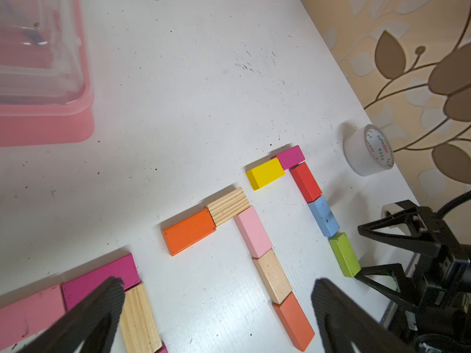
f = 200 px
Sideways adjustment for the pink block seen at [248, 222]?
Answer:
right by 3.9cm
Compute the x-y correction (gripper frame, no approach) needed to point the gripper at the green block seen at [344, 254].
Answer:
right by 20.8cm; down by 16.7cm
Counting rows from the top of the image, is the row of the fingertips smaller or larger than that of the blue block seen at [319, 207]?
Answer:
larger
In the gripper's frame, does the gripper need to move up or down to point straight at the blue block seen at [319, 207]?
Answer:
down
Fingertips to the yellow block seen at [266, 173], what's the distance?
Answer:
~22.8cm
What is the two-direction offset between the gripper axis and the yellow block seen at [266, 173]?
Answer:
right by 7.2cm; down by 4.6cm
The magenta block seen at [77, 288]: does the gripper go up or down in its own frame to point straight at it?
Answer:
down
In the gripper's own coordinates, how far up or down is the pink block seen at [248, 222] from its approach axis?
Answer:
down by 8.5cm
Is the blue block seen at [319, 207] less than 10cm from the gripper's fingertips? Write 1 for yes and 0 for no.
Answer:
0
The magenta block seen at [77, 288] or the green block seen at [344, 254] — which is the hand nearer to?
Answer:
the magenta block
